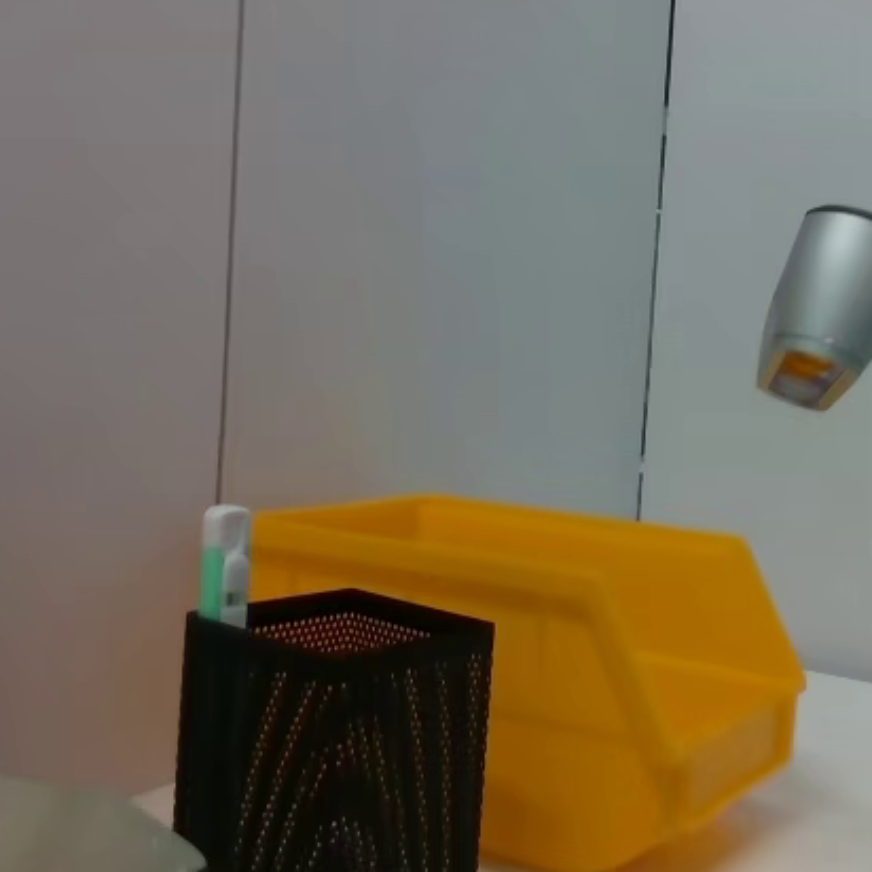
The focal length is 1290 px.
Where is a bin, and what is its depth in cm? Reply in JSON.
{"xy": [572, 699], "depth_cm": 47.6}
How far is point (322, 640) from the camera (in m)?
0.446
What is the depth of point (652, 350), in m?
0.914
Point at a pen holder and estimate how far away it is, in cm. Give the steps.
Location: (329, 763)
Endpoints: (177, 743), (484, 763)
Span in pixels = sqrt((484 - 177)^2 + (763 - 743)^2) = 308 px
Actual span ≈ 9.7 cm
Distance from the camera = focal length * actual span / span in pixels = 1290 * 9.7 / 308 = 40.6 cm
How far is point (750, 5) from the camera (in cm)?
87.9
